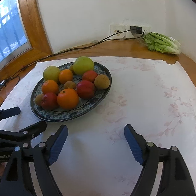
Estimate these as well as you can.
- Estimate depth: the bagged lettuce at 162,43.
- 280 mm
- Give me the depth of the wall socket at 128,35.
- 423 mm
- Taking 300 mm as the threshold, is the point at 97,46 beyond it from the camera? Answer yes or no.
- yes
